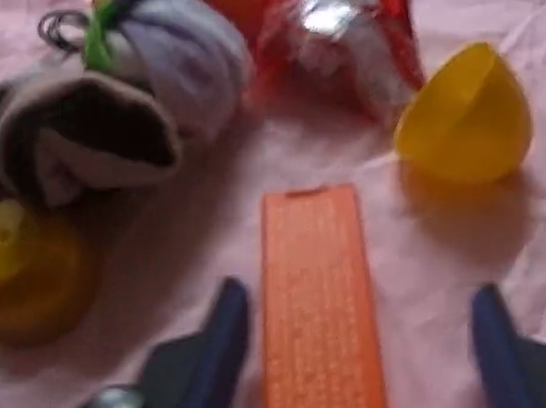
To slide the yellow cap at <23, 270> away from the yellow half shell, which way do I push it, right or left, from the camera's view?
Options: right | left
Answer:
left
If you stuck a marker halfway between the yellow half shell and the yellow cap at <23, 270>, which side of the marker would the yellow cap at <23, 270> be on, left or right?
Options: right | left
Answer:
left
